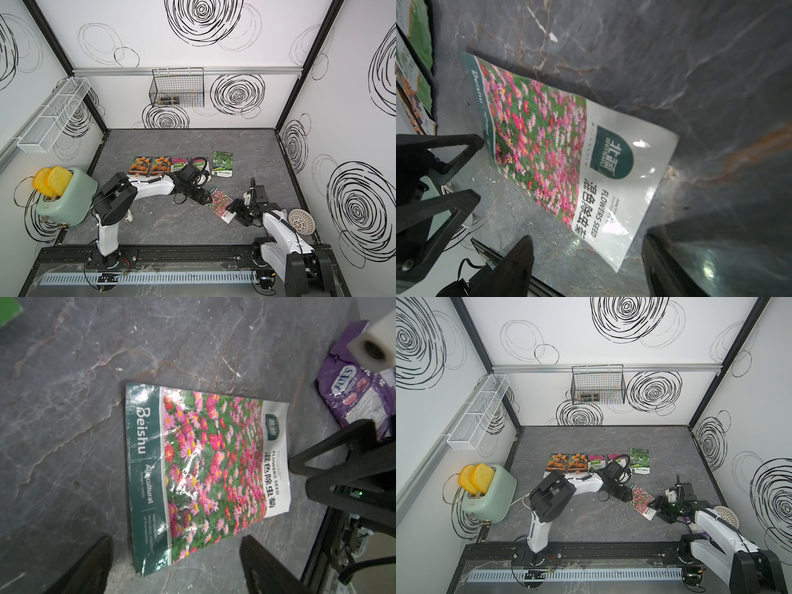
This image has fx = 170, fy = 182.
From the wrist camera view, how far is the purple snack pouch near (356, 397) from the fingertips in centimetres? 30.4 cm
